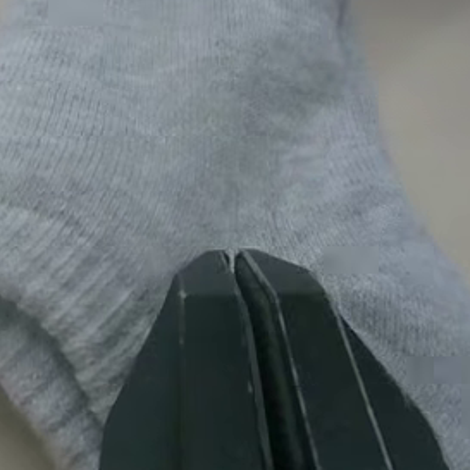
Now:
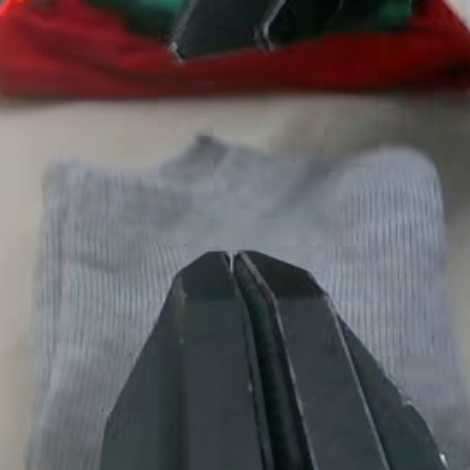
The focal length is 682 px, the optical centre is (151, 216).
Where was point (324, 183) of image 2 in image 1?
out of view
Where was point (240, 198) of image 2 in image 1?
out of view
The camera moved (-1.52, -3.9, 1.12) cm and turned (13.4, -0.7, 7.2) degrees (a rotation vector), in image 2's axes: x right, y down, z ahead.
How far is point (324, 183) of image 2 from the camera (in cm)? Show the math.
Same point in image 1: out of view, so can't triangulate
Depth by eye ≈ 17.9 cm
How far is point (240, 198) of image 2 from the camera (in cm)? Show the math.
Same point in image 1: out of view, so can't triangulate
Depth by eye ≈ 17.5 cm
